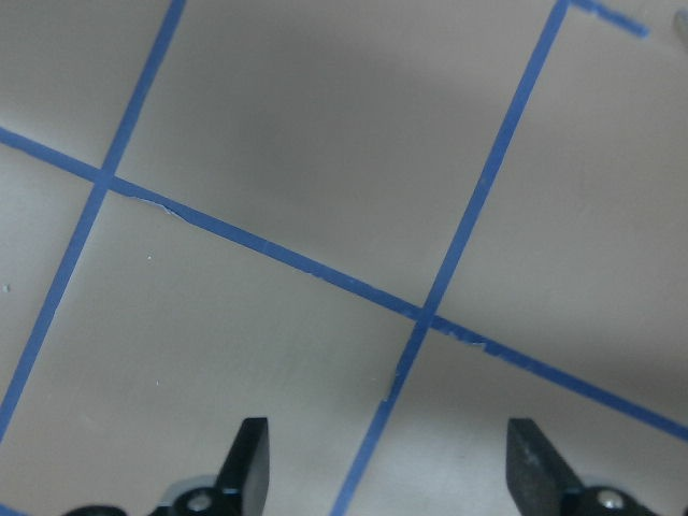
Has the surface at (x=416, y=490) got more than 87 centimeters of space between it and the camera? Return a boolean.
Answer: False
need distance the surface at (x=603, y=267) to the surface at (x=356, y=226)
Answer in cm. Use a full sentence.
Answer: The actual distance between the surface at (x=603, y=267) and the surface at (x=356, y=226) is close to 18.6 centimeters.
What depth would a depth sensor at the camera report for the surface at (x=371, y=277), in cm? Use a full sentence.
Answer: The camera is separated from the surface at (x=371, y=277) by 36.0 centimeters.
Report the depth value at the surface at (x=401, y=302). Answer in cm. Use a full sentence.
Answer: The camera is separated from the surface at (x=401, y=302) by 36.1 centimeters.
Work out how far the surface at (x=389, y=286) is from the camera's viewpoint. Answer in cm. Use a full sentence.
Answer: The distance between the camera and the surface at (x=389, y=286) comes out to 36.1 centimeters.
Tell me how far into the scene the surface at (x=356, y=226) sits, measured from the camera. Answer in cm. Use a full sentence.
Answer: The distance from the camera to the surface at (x=356, y=226) is 35.8 centimeters.
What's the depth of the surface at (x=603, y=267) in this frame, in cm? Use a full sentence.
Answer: The picture puts the surface at (x=603, y=267) at a depth of 36.8 centimeters.
